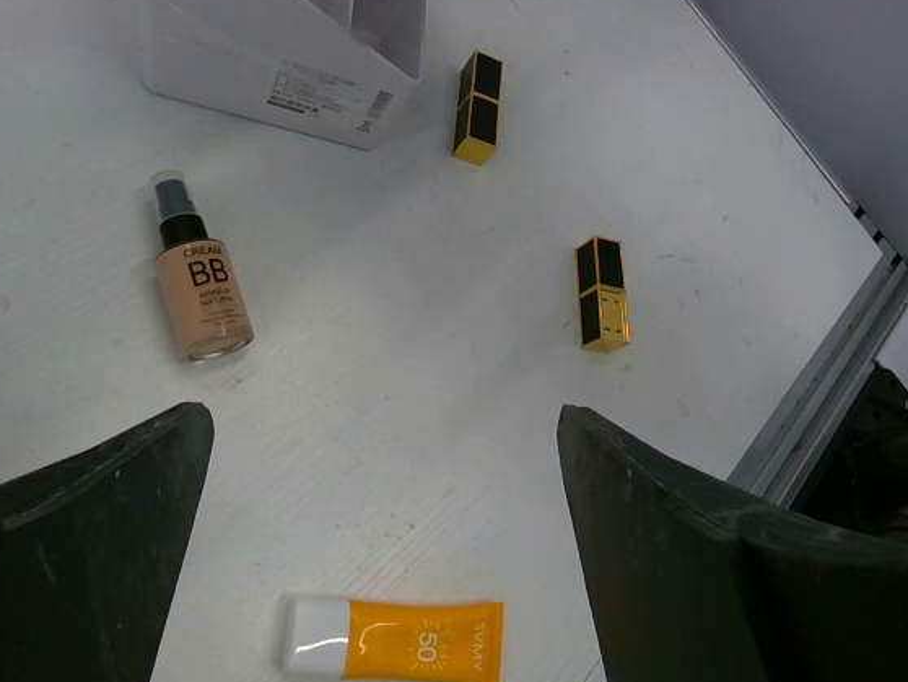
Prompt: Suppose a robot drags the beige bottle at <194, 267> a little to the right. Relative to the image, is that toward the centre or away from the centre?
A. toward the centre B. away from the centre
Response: A. toward the centre

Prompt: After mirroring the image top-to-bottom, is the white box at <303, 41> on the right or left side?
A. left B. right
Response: A. left

